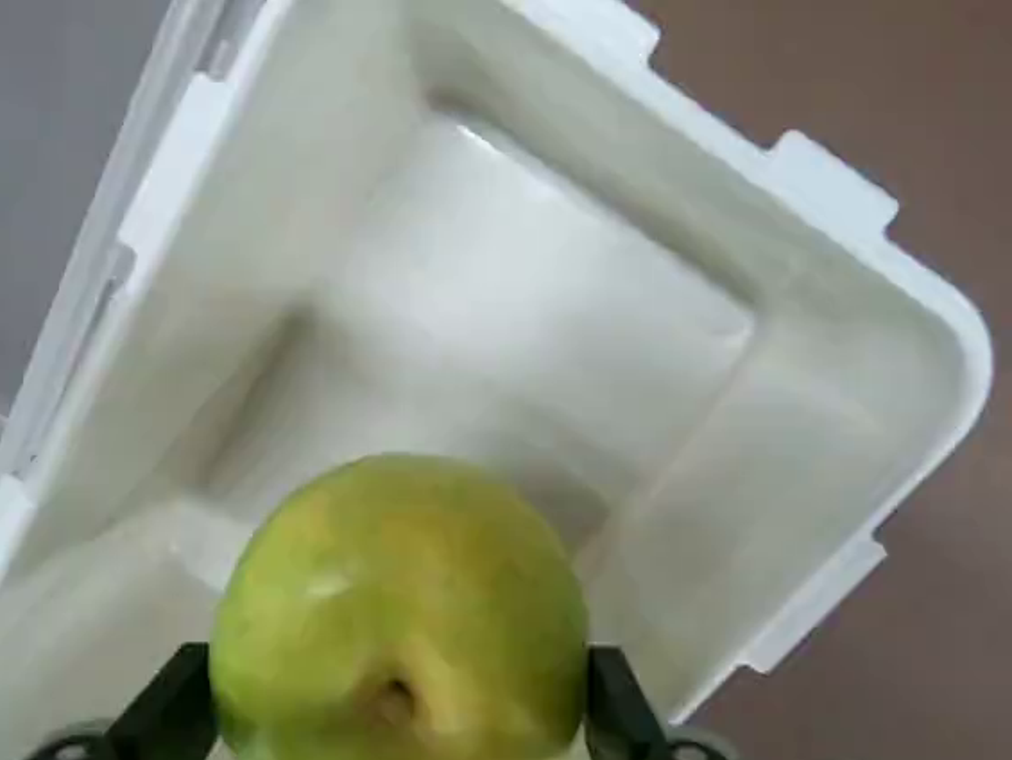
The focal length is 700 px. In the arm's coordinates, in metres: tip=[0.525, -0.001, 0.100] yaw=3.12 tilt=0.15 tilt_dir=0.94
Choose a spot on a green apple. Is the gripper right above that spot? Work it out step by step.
Green apple: at (396, 646)
Spot straight below the gripper: (405, 662)
Offset right in the image ≈ 0.005 m
Offset up in the image ≈ 0.023 m
Image right, in the arm's axes = (cos(yaw), sin(yaw)) = (cos(3.12), sin(3.12)) = (-1.000, 0.022)
Image up, in the arm's axes = (-sin(yaw), cos(yaw)) = (-0.022, -1.000)
Move = offset right × image right + offset up × image up = 0.005 × (-1.000, 0.022) + 0.023 × (-0.022, -1.000) = (-0.006, -0.023) m
Goal = tip + move = (0.525, -0.001) + (-0.006, -0.023) = (0.519, -0.024) m
Distance to move = √((-0.006)² + (-0.023)²) = 0.024 m
Lined up (within 0.02 m)? 0.024 ≥ 0.02, so no
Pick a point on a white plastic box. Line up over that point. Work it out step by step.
White plastic box: at (867, 357)
Spot straight below the gripper: (405, 662)
Offset right in the image ≈ 0.102 m
Offset up in the image ≈ 0.066 m
Image right, in the arm's axes = (cos(yaw), sin(yaw)) = (cos(3.12), sin(3.12)) = (-1.000, 0.022)
Image up, in the arm's axes = (-sin(yaw), cos(yaw)) = (-0.022, -1.000)
Move = offset right × image right + offset up × image up = 0.102 × (-1.000, 0.022) + 0.066 × (-0.022, -1.000) = (-0.103, -0.064) m
Goal = tip + move = (0.525, -0.001) + (-0.103, -0.064) = (0.422, -0.065) m
Distance to move = √((-0.103)² + (-0.064)²) = 0.121 m
Already lined up (within 0.02 m)? 0.121 ≥ 0.02, so no
